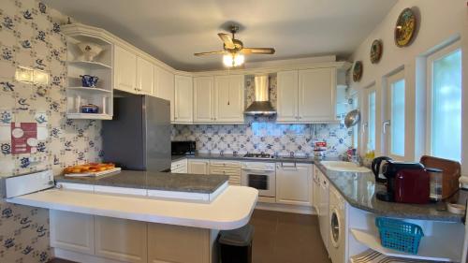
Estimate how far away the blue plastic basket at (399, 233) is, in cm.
121.6
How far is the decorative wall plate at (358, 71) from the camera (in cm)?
293.6
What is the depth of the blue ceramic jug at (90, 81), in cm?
219.7
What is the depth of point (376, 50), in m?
2.32
